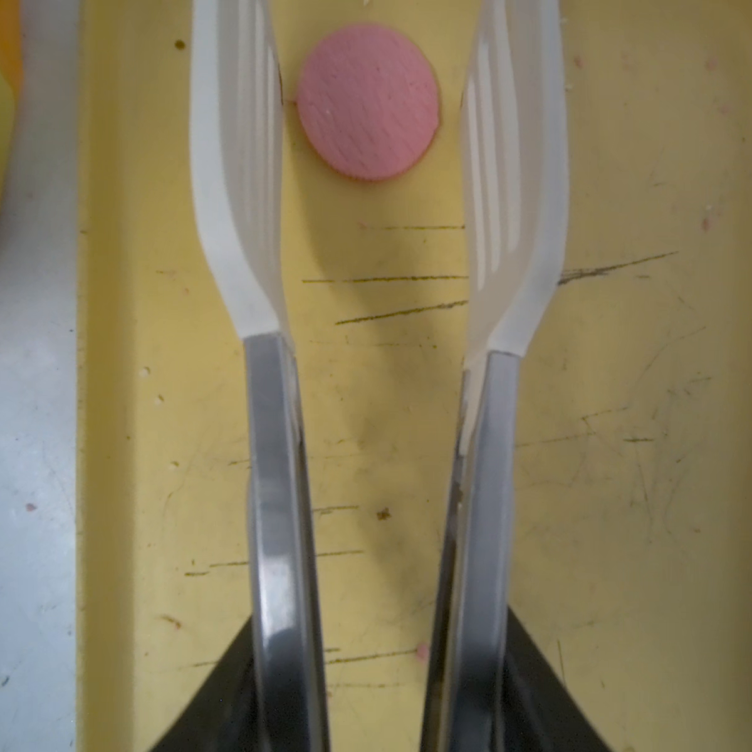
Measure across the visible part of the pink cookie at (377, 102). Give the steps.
Real size ~ 4.3 cm
Endpoints: (297, 102), (438, 102)
Size in pixels = 438 - 297 = 141 px
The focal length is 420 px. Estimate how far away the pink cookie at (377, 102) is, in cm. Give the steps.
Depth = focal length * real size / size in pixels = 420 * 4.3 / 141 = 12.8 cm
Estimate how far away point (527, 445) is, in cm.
13.7
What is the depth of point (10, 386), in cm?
12.4
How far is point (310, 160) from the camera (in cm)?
12.8
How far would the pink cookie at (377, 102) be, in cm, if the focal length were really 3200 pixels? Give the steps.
Depth = focal length * real size / size in pixels = 3200 * 4.3 / 141 = 97.6 cm
